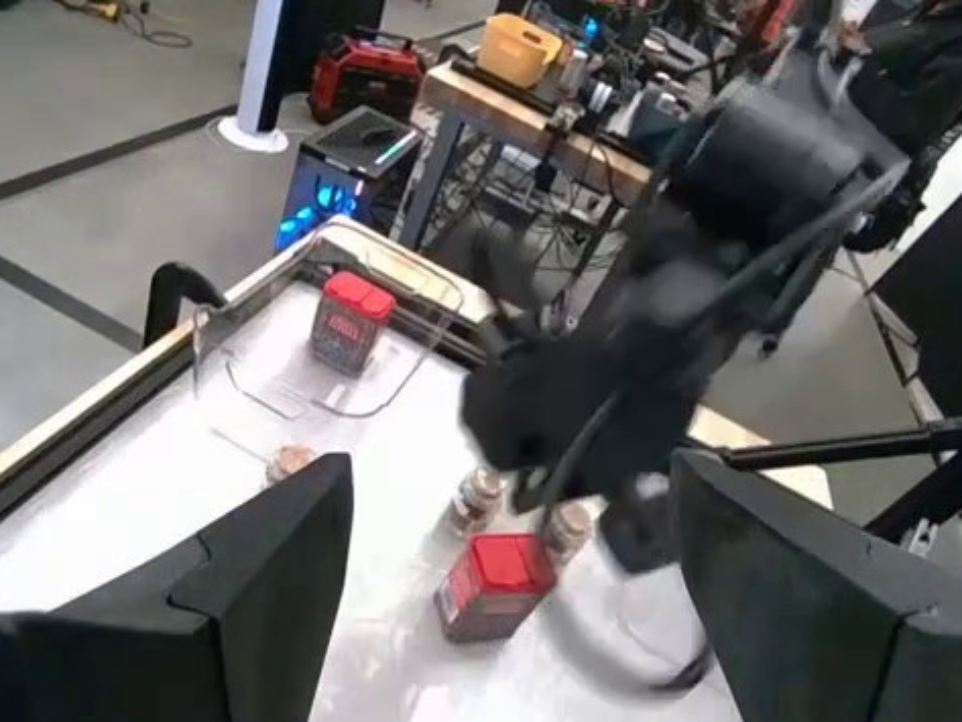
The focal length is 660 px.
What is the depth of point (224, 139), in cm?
275.1
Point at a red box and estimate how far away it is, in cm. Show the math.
Position in the image: (501, 578)
Edge pixels: (446, 636), (535, 538)
Apparent size = sqrt((535 - 446)^2 + (636 - 538)^2) = 132 px
True size ≈ 10.2 cm
Distance = focal length * true size / apparent size = 660 * 10.2 / 132 = 51.0 cm
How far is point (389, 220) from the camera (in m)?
2.081
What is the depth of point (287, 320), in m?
0.720
